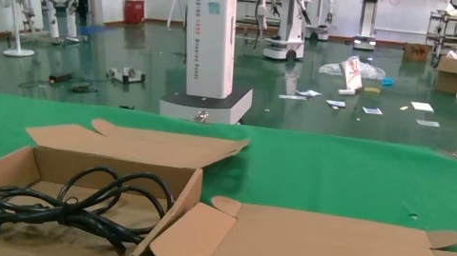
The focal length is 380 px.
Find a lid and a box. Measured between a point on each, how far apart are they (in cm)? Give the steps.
Lid: pixel (133, 145), depth ≈ 60.6 cm
Box: pixel (54, 255), depth ≈ 38.8 cm
Gap across the image ≈ 10.4 cm
Depth gap = 60.6 − 38.8 = 21.8 cm
Distance = √(gap across the image² + depth gap²) = √(10.4² + 21.8²) = 24.2 cm
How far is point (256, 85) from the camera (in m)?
4.058
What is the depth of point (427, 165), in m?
0.673
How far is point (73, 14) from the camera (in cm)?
535.7
